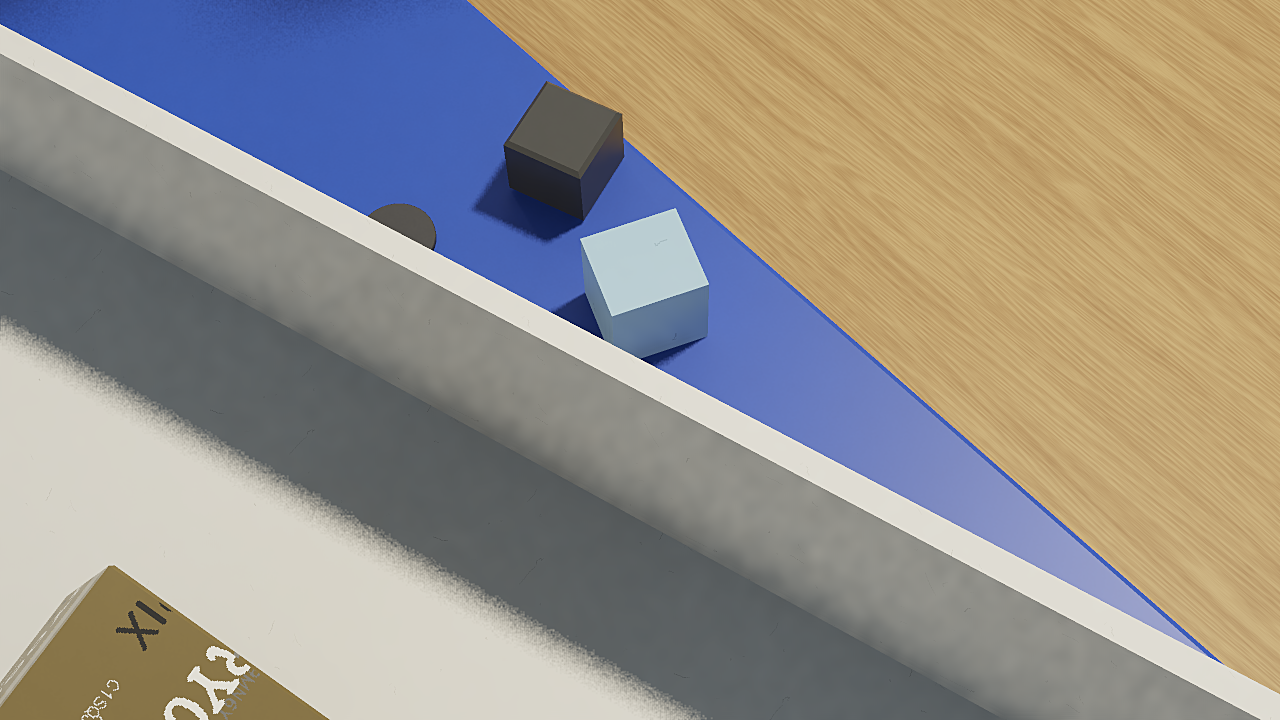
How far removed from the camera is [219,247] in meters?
0.465

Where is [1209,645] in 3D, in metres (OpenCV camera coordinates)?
(0.426, 0.214, 1.424)

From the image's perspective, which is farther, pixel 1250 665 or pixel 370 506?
pixel 1250 665

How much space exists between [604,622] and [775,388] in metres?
0.077

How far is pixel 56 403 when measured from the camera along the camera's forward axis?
1.566 ft

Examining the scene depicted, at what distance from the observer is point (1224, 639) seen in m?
1.426

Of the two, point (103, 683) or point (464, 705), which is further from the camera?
point (464, 705)

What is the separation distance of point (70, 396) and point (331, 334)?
0.069 m

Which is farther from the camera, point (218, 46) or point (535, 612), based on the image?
point (218, 46)

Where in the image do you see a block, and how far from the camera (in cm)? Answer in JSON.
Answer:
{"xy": [646, 285], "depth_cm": 46.5}

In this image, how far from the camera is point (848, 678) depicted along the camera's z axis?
0.441m

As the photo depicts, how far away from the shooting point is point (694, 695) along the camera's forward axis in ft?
1.443

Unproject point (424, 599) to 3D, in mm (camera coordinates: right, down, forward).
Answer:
(-51, 57, 452)

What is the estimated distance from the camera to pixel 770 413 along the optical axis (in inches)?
18.82

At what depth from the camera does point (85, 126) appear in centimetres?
44.7

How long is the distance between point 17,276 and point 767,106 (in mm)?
1206

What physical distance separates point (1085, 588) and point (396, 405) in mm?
174

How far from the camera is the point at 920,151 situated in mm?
1629
